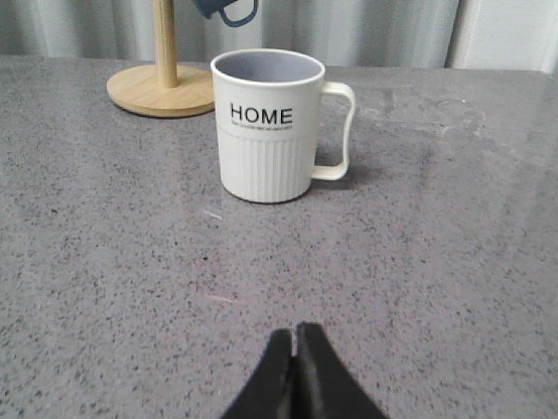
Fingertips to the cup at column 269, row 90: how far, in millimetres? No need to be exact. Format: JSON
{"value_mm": 231}
